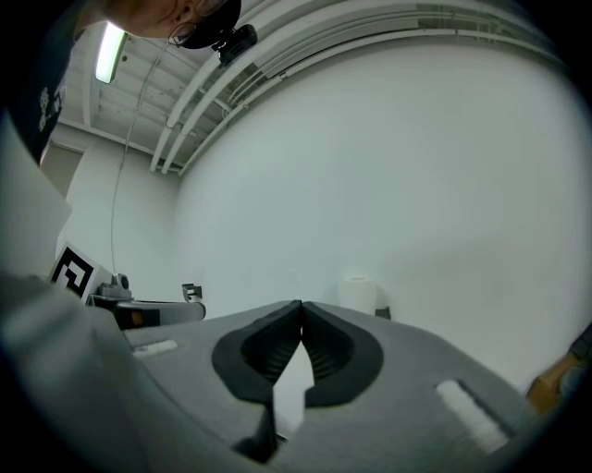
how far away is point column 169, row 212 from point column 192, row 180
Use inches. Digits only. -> 28.2
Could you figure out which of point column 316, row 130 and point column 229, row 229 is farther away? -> point column 229, row 229
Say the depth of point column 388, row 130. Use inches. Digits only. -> 15.0
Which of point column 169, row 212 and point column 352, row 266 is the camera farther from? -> point column 169, row 212
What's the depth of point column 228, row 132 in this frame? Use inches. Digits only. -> 41.6
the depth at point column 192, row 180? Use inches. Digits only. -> 52.1
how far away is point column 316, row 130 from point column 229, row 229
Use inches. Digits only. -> 26.5
